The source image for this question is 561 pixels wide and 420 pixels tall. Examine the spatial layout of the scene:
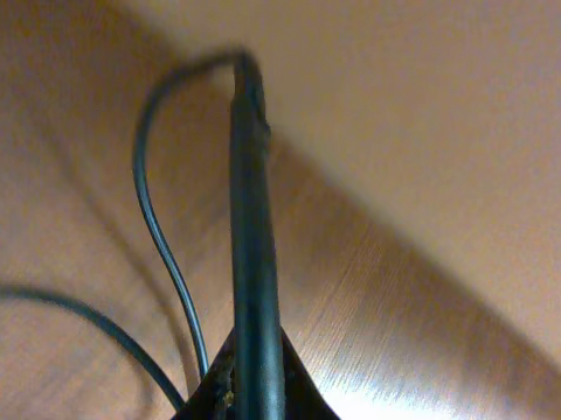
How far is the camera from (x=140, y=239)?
24.6 centimetres

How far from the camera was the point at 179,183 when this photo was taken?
273 millimetres

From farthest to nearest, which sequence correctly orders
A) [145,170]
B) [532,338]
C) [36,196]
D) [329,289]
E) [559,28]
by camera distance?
1. [532,338]
2. [329,289]
3. [145,170]
4. [36,196]
5. [559,28]

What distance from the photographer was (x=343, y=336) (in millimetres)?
276

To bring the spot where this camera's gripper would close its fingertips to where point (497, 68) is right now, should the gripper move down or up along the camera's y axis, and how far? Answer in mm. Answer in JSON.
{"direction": "up", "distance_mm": 117}

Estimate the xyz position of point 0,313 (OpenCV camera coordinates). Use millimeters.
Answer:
(-154, 57, 200)

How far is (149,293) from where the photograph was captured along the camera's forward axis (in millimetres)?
235

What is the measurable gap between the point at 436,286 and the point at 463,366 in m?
0.064

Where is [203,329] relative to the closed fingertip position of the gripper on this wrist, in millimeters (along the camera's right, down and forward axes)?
(-44, 42, 145)

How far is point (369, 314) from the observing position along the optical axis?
29.2cm

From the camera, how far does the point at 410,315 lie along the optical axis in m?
0.305

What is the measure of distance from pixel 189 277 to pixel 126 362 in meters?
0.063

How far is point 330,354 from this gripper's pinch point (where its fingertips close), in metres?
0.189

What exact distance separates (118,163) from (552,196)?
0.293 metres

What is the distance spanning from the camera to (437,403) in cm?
28.5

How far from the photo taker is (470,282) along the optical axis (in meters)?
0.335

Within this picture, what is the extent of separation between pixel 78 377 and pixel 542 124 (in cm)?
30.5

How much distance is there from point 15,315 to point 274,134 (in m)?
0.224

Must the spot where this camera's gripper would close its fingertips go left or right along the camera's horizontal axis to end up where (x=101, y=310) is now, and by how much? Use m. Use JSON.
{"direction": "left", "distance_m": 0.102}

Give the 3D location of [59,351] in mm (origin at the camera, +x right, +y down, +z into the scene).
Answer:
(-123, 79, 204)

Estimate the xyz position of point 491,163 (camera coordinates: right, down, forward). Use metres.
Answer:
(0.141, -0.031, 0.261)

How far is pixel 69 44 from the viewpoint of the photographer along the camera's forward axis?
0.282 m

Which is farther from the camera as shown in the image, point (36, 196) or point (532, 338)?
point (532, 338)

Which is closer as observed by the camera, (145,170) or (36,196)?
(36,196)

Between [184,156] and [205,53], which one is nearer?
[184,156]

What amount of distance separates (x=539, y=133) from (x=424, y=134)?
66 mm

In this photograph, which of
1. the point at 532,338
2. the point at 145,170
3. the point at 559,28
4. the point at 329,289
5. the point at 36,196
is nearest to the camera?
the point at 559,28
